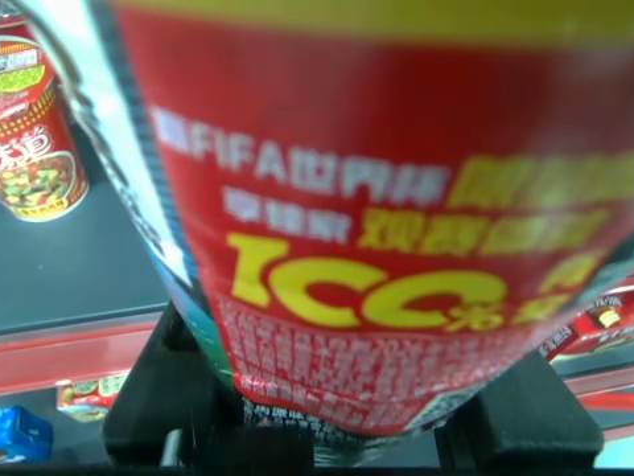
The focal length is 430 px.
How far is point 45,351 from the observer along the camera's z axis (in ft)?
0.923

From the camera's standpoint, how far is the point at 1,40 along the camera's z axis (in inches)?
11.48

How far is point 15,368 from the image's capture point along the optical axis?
28.2 centimetres

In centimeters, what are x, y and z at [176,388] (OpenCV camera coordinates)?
(-2.5, 2.6, 7.4)

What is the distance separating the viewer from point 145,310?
0.291 metres

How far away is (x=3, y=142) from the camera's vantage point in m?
0.261

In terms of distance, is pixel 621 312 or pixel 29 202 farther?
pixel 621 312

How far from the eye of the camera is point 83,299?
0.293 m

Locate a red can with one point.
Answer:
(395, 198)

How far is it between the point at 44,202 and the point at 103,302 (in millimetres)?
95

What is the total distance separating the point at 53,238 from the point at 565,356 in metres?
0.729

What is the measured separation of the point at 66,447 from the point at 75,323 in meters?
0.429

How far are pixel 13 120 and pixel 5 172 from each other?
4.5cm

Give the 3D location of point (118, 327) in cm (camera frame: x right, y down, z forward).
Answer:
(-13.6, 6.1, 28.8)

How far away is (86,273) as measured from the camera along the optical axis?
1.000 ft

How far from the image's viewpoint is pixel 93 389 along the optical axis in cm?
56.0

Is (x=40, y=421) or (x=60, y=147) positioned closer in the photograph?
(x=60, y=147)
